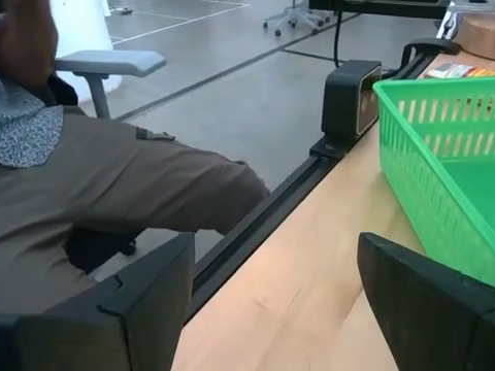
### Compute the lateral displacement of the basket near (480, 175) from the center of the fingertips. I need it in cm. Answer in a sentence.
The lateral offset of the basket near (480, 175) from the gripper fingertips is 14cm to the right.

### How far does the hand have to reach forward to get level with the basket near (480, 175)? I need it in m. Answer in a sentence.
Along where the gripper points, the separation between its tips and the basket near (480, 175) is 0.11m.

